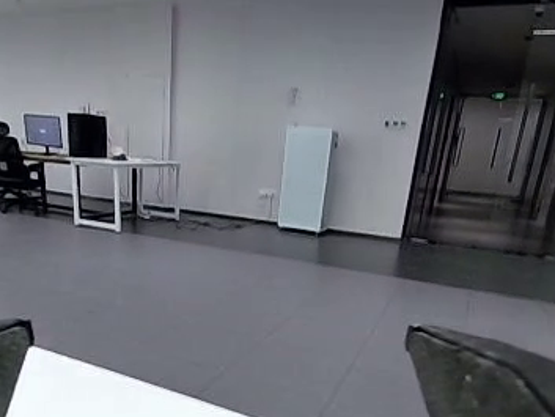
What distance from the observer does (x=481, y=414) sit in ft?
0.242

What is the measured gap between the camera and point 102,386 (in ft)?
1.468

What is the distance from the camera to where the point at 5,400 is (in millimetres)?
79

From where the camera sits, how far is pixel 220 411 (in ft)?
1.400

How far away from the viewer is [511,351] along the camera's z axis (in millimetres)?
75

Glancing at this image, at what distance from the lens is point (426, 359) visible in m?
0.092

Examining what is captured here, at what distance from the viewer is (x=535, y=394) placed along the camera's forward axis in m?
0.065
